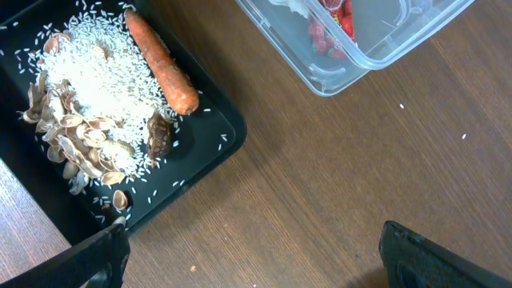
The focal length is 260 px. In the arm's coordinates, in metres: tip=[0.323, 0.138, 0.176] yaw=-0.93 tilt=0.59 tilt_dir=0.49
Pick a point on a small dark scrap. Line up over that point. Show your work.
Small dark scrap: at (158, 138)
Going straight down, the gripper lands at: (238, 197)
Error right in the image ≈ -0.080 m
Error up in the image ≈ 0.060 m
Image right, in the arm's axes = (cos(yaw), sin(yaw)) = (cos(-0.93), sin(-0.93)) = (0.598, -0.802)
Image up, in the arm's axes = (-sin(yaw), cos(yaw)) = (0.802, 0.598)
Move = error right × image right + error up × image up = -0.080 × (0.598, -0.802) + 0.060 × (0.802, 0.598) = (0.000, 0.100) m
Goal = tip + move = (0.323, 0.138) + (0.000, 0.100) = (0.323, 0.238) m
Length of the move = √(0.000² + 0.100²) = 0.100 m
Lined up to begin with (within 0.02 m)? 0.100 ≥ 0.02, so no
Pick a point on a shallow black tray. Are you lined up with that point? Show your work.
Shallow black tray: at (209, 151)
Going straight down, the gripper lands at: (238, 197)
Error right in the image ≈ -0.031 m
Error up in the image ≈ 0.048 m
Image right, in the arm's axes = (cos(yaw), sin(yaw)) = (cos(-0.93), sin(-0.93)) = (0.598, -0.802)
Image up, in the arm's axes = (-sin(yaw), cos(yaw)) = (0.802, 0.598)
Move = error right × image right + error up × image up = -0.031 × (0.598, -0.802) + 0.048 × (0.802, 0.598) = (0.020, 0.054) m
Goal = tip + move = (0.323, 0.138) + (0.020, 0.054) = (0.343, 0.192) m
Length of the move = √(0.020² + 0.054²) = 0.058 m
Lined up (within 0.02 m)? 0.058 ≥ 0.02, so no
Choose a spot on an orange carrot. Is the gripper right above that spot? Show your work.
Orange carrot: at (160, 59)
Going straight down, the gripper lands at: (238, 197)
Error right in the image ≈ -0.081 m
Error up in the image ≈ 0.138 m
Image right, in the arm's axes = (cos(yaw), sin(yaw)) = (cos(-0.93), sin(-0.93)) = (0.598, -0.802)
Image up, in the arm's axes = (-sin(yaw), cos(yaw)) = (0.802, 0.598)
Move = error right × image right + error up × image up = -0.081 × (0.598, -0.802) + 0.138 × (0.802, 0.598) = (0.062, 0.147) m
Goal = tip + move = (0.323, 0.138) + (0.062, 0.147) = (0.385, 0.285) m
Length of the move = √(0.062² + 0.147²) = 0.160 m
Lined up (within 0.02 m)? 0.160 ≥ 0.02, so no
